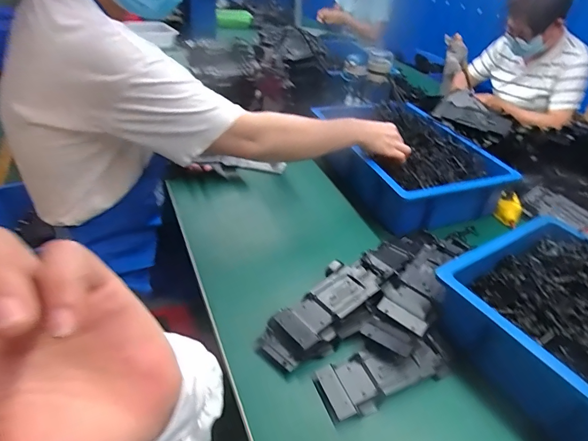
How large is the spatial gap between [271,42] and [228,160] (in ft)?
1.661

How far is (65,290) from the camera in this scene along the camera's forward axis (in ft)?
0.482

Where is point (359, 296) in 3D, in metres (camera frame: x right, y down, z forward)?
(0.098, 0.113, 0.571)

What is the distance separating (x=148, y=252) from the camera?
89.8 centimetres

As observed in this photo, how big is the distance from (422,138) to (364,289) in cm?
50.5

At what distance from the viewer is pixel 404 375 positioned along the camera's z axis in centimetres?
50.9

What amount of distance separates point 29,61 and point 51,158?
0.554ft

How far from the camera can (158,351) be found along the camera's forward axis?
7.89 inches

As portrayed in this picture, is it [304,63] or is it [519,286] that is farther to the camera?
[304,63]

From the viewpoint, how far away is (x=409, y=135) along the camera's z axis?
3.055 feet

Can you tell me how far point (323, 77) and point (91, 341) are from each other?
1126 mm

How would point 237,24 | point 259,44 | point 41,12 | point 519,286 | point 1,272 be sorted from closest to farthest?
point 1,272
point 519,286
point 41,12
point 259,44
point 237,24

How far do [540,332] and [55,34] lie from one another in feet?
2.833

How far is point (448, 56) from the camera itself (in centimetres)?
119.8

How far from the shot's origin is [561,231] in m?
0.635

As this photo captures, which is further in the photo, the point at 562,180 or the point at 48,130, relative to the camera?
the point at 562,180

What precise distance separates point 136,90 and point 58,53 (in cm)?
18.5

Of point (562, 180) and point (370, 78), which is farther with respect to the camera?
point (370, 78)

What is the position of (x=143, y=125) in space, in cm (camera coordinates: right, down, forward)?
(-24.8, -15.9, 67.4)

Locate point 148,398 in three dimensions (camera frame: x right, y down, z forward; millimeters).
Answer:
(-69, 85, 193)

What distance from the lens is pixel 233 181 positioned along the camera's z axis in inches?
38.49

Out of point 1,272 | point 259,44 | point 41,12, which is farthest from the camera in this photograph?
point 259,44

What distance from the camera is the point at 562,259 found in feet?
1.831
